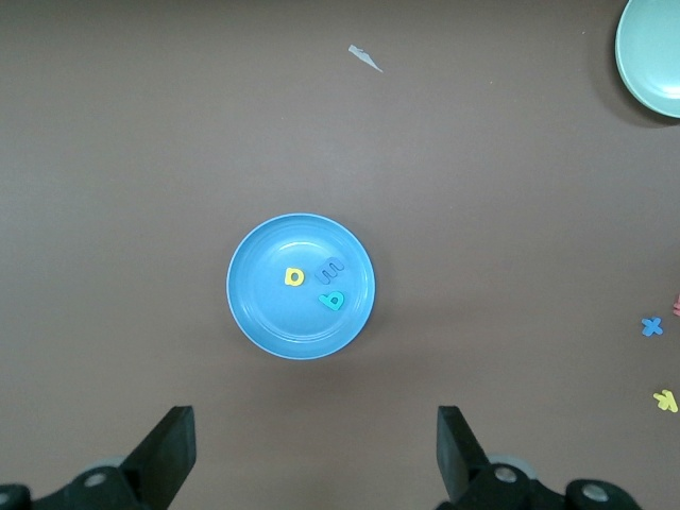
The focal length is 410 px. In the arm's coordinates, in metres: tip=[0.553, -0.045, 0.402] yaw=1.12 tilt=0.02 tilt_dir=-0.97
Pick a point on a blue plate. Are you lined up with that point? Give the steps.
Blue plate: pixel (259, 303)
Where the gripper would land: (339, 273)
Gap right in the picture ≈ -0.111 m
Gap up in the picture ≈ -0.039 m
Picture right, in the arm's axes = (cos(yaw), sin(yaw)) = (cos(1.12), sin(1.12)) = (0.436, 0.900)
Picture up, in the arm's axes = (-sin(yaw), cos(yaw)) = (-0.900, 0.436)
Move = gap right × picture right + gap up × picture up = -0.111 × (0.436, 0.900) + (-0.039) × (-0.900, 0.436) = (-0.013, -0.117) m
New position = tip + move = (0.553, -0.045) + (-0.013, -0.117) = (0.540, -0.162) m
Distance to move = √((-0.013)² + (-0.117)²) = 0.118 m
Lined up (within 0.02 m)? 0.118 ≥ 0.02, so no
